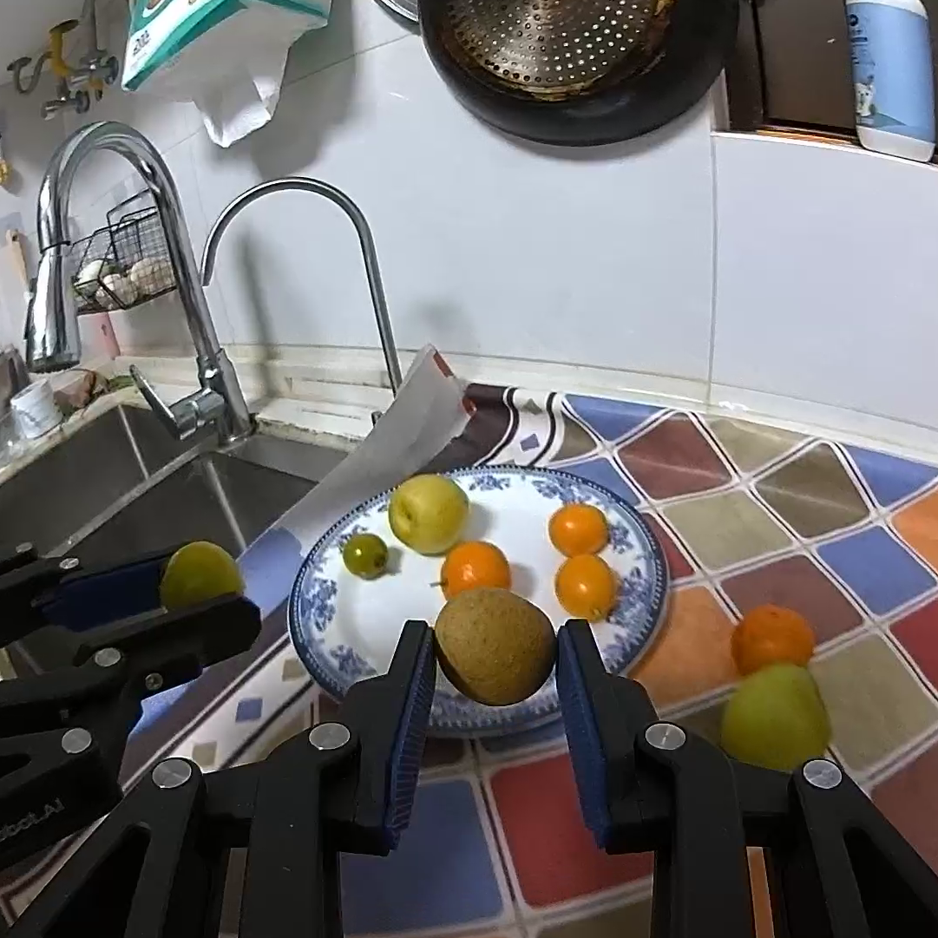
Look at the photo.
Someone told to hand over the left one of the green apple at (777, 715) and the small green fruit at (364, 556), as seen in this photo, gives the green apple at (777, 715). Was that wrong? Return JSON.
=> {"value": "yes"}
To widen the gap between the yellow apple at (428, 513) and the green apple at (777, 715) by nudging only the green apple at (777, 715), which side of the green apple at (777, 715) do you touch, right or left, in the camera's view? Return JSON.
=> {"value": "left"}
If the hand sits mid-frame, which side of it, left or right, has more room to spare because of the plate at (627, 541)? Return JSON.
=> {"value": "left"}
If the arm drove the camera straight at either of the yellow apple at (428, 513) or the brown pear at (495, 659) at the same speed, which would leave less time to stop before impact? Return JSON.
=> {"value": "the brown pear"}
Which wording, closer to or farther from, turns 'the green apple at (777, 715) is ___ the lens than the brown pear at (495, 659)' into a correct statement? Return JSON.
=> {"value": "farther from"}
